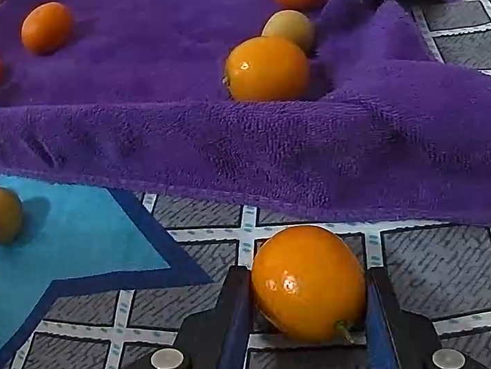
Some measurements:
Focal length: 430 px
Which one's nearer, the tan fruit located at (285, 24) or the orange located at (308, 279)?
Between the tan fruit located at (285, 24) and the orange located at (308, 279), the one that comes first in depth is the orange.
Not the length, the width: how wide is the orange located at (308, 279) in m?
The orange located at (308, 279) measures 0.028 m across.
